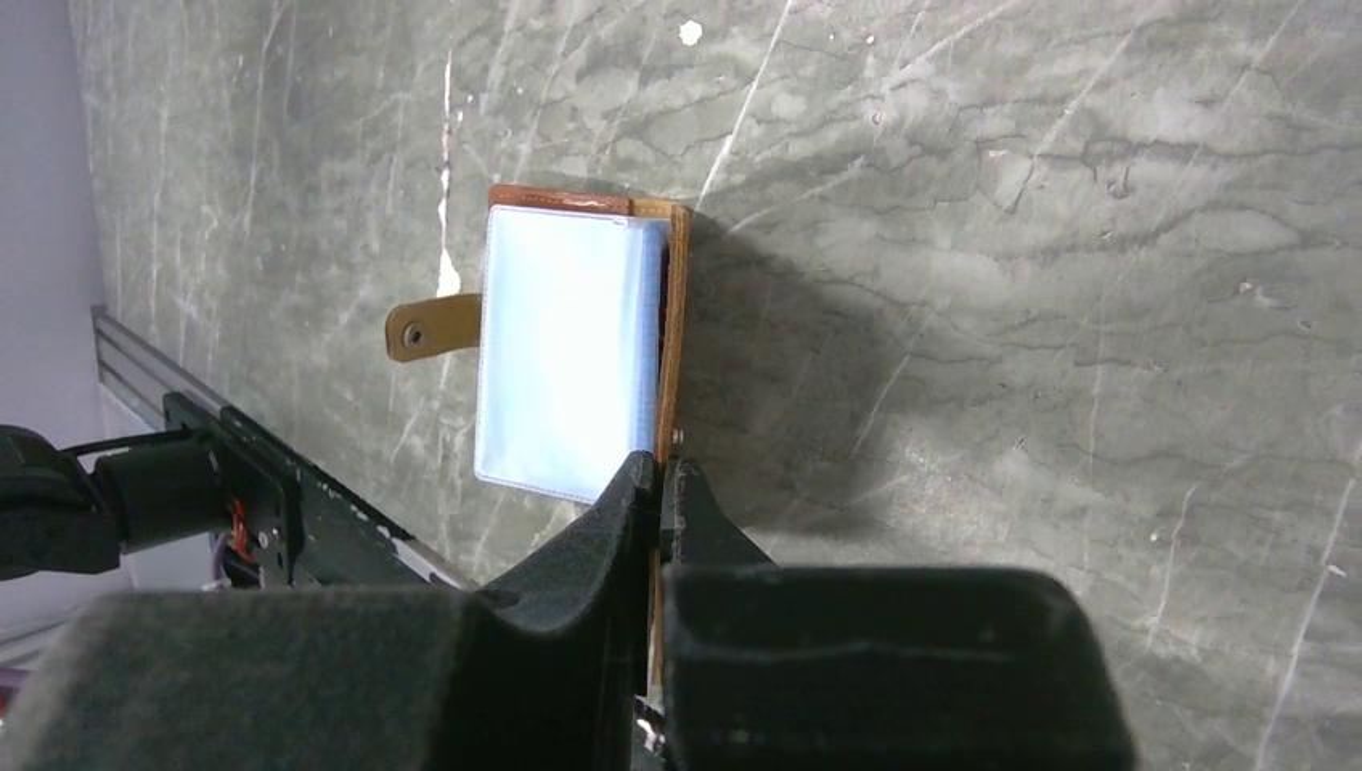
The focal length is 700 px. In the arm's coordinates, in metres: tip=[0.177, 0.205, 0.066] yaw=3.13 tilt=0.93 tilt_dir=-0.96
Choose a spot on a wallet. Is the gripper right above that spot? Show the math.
Wallet: at (574, 320)
Where the gripper would land: (803, 422)
Error right in the image ≈ -0.061 m
Error up in the image ≈ 0.027 m
Image right, in the arm's axes = (cos(yaw), sin(yaw)) = (cos(3.13), sin(3.13)) = (-1.000, 0.012)
Image up, in the arm's axes = (-sin(yaw), cos(yaw)) = (-0.012, -1.000)
Move = error right × image right + error up × image up = -0.061 × (-1.000, 0.012) + 0.027 × (-0.012, -1.000) = (0.061, -0.028) m
Target = tip + move = (0.177, 0.205) + (0.061, -0.028) = (0.238, 0.177) m
Distance to move = √(0.061² + (-0.028)²) = 0.067 m
Lined up (within 0.02 m)? 0.067 ≥ 0.02, so no
